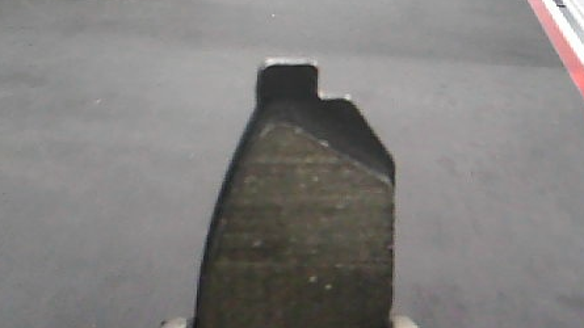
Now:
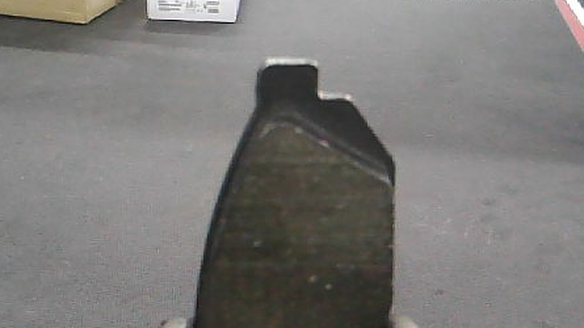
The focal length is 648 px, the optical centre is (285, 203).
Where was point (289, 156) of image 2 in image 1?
moved
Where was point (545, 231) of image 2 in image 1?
[480, 100]
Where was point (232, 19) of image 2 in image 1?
out of view
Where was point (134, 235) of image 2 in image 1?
[194, 100]
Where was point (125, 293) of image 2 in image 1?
[194, 127]
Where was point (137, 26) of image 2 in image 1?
out of view
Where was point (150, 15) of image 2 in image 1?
out of view
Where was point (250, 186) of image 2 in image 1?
moved
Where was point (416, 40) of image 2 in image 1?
out of view
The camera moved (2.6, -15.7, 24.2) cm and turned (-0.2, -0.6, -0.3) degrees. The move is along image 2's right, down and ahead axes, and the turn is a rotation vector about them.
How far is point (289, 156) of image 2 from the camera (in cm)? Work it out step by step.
In image 1: it moved, so can't triangulate
Depth ≈ 11.2 cm
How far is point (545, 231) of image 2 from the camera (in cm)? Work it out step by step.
In image 1: (480, 100)
Lens distortion: small
Without the rotation = (480, 100) rotated by (0.2, 0.6, 0.3) degrees = (488, 98)
Shift in y = 98 − 231 = -133 px
Pixels from centre = 98 − 203 = -105 px
Depth = (focal length × move down − pixels from centre × move ahead) ÷ shift = (648 × (-15.7) − (-105) × 24.2) ÷ (-133) = (-10173.6 − (-2541)) ÷ (-133) = -7632.6 ÷ (-133) = 57.4 cm
